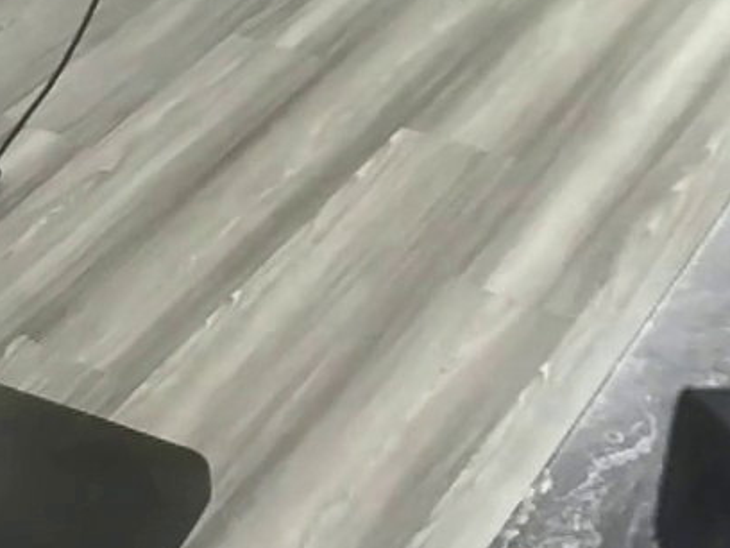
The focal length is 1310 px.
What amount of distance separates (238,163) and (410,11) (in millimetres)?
622

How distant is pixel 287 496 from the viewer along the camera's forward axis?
178.9 centimetres

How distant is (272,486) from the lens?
5.922 feet

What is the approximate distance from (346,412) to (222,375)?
198mm

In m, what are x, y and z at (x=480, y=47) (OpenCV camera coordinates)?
(0.216, -0.447, 2.697)

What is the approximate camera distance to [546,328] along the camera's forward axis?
6.715ft

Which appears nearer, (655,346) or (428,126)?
(655,346)

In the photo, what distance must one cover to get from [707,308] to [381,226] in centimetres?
152.0

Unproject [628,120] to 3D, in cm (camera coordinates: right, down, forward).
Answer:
(44.9, -27.1, 247.4)

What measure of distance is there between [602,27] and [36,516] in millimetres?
2221

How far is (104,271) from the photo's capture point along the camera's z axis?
2.172 meters

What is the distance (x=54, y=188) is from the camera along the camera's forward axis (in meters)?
2.366

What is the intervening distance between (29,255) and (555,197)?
34.97 inches

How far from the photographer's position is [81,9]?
290.7 centimetres

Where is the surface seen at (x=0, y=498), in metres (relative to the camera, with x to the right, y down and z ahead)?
(-0.196, 0.123, 0.692)

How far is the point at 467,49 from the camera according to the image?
268.6 centimetres

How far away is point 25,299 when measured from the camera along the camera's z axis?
2120 millimetres

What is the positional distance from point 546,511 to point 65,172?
1.903 m

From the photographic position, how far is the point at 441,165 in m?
2.382

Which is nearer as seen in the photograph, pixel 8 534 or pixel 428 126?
pixel 8 534

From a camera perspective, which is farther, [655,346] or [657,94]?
[657,94]
